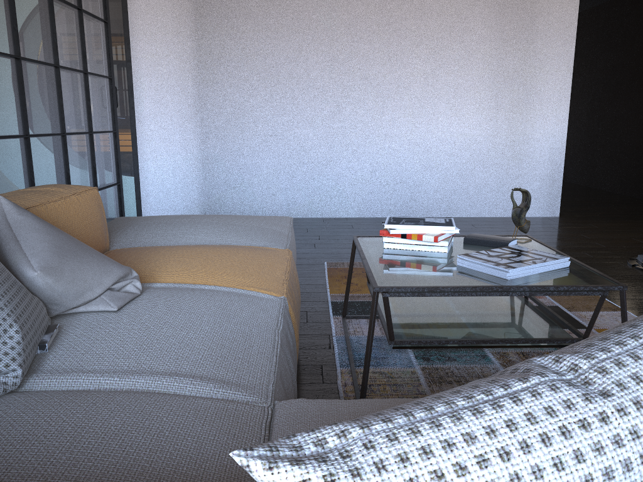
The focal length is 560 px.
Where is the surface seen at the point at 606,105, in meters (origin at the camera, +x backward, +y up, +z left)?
(-7.26, 1.81, -3.72)

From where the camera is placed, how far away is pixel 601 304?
1698mm

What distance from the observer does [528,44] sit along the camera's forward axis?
196 inches

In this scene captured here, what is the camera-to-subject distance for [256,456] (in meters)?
0.34

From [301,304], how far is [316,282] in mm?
403

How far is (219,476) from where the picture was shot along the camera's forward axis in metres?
0.82

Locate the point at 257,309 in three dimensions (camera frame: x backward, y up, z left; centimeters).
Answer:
(-154, -18, 18)

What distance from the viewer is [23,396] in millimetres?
998

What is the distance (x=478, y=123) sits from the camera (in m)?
5.11

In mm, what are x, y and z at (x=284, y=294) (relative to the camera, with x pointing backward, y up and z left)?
(-1749, -155, 117)

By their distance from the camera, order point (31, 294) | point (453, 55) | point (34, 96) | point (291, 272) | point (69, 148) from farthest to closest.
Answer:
point (453, 55) > point (69, 148) > point (34, 96) > point (291, 272) > point (31, 294)

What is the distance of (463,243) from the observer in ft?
7.33

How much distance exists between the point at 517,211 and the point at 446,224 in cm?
36

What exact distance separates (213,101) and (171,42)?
61 cm

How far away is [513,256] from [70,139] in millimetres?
2650

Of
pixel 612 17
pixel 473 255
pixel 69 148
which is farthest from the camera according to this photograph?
pixel 612 17

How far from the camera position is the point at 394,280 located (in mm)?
1721

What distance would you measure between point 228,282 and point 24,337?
2.38ft

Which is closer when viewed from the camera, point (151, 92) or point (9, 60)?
point (9, 60)

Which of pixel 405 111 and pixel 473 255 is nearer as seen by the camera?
pixel 473 255

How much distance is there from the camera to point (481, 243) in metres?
2.19

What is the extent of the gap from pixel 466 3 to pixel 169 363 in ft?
15.4

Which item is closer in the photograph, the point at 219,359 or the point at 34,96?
the point at 219,359
